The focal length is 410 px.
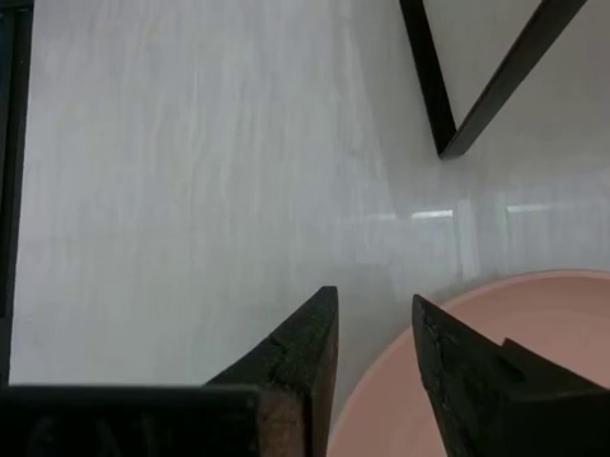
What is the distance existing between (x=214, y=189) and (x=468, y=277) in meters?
0.12

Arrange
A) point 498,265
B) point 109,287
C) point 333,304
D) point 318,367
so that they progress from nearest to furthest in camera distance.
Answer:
point 318,367 → point 333,304 → point 498,265 → point 109,287

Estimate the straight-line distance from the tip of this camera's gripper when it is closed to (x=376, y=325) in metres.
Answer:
0.08

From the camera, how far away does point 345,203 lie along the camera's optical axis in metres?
0.19

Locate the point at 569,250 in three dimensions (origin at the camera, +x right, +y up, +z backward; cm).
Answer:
(11.7, -1.0, -17.3)

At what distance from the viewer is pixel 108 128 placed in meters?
0.21

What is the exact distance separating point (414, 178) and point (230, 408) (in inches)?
6.53

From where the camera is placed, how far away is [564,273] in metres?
0.16

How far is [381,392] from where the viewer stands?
0.17 meters

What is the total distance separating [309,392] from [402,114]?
0.521 feet

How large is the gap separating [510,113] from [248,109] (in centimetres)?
12.4

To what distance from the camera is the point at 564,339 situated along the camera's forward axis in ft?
0.54

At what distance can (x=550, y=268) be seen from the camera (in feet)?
0.57

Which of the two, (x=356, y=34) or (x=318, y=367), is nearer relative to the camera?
(x=318, y=367)

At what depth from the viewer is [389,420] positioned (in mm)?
168

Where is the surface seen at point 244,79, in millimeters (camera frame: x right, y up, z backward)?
(-29, 74, -206)

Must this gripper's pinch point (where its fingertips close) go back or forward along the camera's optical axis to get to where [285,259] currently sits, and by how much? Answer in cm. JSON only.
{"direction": "forward", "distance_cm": 8.1}

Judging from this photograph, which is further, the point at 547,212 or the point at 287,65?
the point at 287,65

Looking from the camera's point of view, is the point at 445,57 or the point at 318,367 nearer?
the point at 318,367

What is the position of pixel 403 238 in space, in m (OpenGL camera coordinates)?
(0.045, -0.004, -0.184)

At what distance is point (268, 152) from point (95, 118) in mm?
92

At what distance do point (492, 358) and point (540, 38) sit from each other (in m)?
0.08

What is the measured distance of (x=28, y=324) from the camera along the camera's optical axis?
0.20 meters

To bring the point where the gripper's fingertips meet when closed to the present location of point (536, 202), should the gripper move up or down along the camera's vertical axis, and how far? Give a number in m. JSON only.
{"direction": "up", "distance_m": 0.031}

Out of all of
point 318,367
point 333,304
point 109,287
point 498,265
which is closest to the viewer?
point 318,367

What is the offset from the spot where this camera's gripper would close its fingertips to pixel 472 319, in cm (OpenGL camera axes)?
(5.3, -1.9, -6.0)

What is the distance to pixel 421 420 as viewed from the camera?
0.557ft
